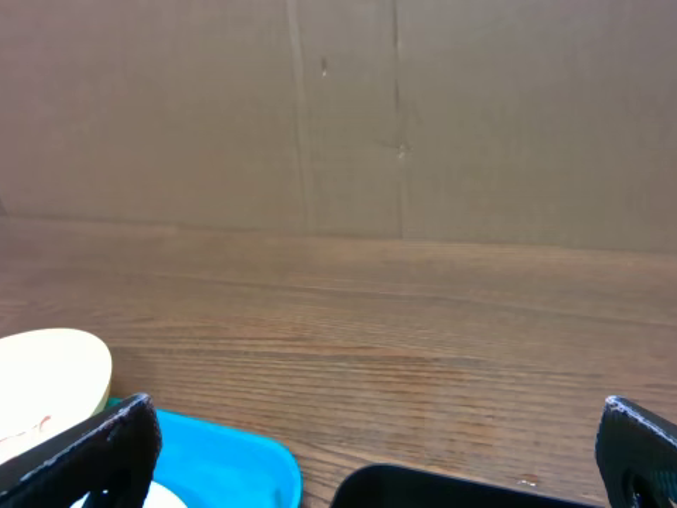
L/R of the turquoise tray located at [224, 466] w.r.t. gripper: left
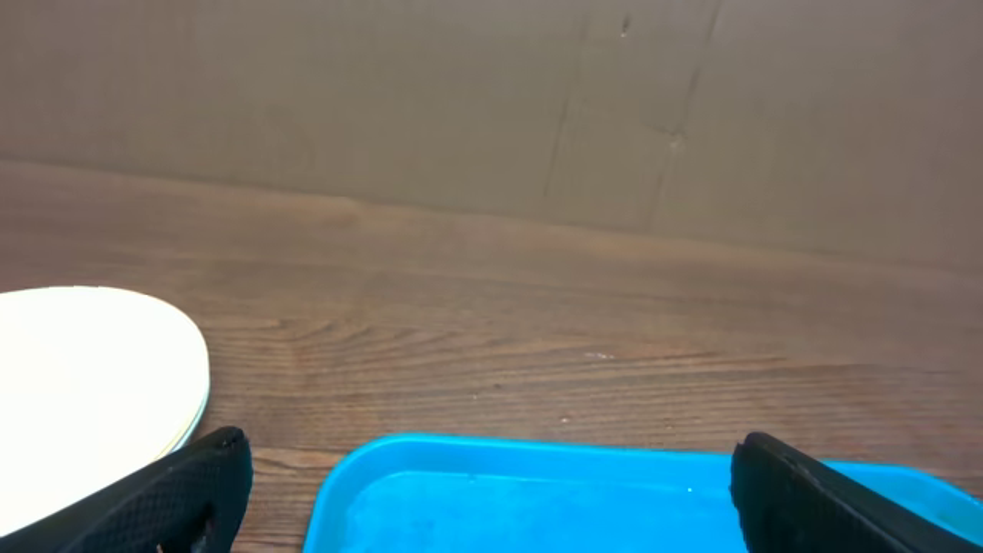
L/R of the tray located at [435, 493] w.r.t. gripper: left
